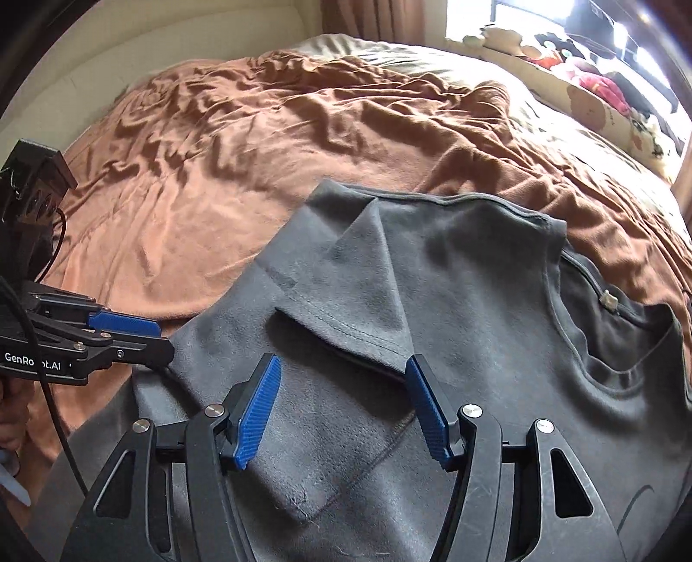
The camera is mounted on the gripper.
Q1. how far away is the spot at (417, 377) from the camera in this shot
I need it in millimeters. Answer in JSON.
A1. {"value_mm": 98}

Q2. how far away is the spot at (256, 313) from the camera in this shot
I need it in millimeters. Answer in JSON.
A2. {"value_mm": 174}

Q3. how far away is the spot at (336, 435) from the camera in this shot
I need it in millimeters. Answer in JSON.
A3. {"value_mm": 146}

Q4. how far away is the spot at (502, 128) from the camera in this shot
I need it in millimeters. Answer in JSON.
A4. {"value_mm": 305}

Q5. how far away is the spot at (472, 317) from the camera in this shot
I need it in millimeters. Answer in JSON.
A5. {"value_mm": 175}

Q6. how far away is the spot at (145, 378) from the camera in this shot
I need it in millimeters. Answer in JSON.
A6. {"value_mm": 141}

